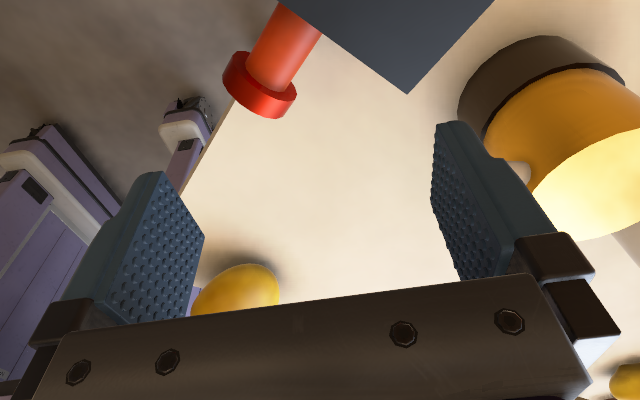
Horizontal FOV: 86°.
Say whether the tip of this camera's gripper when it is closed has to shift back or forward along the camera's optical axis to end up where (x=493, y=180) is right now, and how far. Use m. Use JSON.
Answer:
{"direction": "back", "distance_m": 0.041}

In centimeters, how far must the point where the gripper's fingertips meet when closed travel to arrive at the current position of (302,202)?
24.5

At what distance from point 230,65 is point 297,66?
38 mm

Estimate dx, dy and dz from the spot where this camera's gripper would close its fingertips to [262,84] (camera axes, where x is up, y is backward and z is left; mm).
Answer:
(61, -66, 27)

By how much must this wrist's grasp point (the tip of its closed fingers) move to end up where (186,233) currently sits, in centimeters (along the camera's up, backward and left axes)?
(-1.8, -0.1, 4.5)

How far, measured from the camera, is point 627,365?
768 mm

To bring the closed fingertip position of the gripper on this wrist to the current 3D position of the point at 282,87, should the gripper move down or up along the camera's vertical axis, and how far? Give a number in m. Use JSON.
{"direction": "up", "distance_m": 0.061}

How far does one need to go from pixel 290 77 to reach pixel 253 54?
24mm

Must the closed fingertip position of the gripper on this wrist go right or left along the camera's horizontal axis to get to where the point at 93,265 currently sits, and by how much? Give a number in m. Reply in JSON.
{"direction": "left", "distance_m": 0.056}

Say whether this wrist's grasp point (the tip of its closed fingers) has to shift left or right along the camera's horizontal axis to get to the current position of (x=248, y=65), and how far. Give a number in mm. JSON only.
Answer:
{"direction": "left", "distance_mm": 35}

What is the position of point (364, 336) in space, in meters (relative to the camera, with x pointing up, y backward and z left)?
(-0.024, -0.061, -0.008)

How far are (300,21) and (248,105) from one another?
53mm

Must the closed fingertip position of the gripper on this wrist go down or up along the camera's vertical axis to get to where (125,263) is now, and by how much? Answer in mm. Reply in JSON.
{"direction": "down", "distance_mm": 22}

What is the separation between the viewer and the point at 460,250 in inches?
4.25

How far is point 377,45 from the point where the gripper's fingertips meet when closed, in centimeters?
7.5

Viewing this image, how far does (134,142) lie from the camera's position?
1.156 meters

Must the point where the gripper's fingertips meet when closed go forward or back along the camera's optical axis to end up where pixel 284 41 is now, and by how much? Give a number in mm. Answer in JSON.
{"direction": "forward", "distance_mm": 50}

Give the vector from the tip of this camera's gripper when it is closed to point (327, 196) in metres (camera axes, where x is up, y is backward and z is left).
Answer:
(-0.001, -0.240, -0.014)

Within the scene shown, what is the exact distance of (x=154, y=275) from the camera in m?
0.106

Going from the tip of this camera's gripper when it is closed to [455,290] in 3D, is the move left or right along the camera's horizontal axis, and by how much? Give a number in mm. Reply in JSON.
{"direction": "right", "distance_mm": 31}
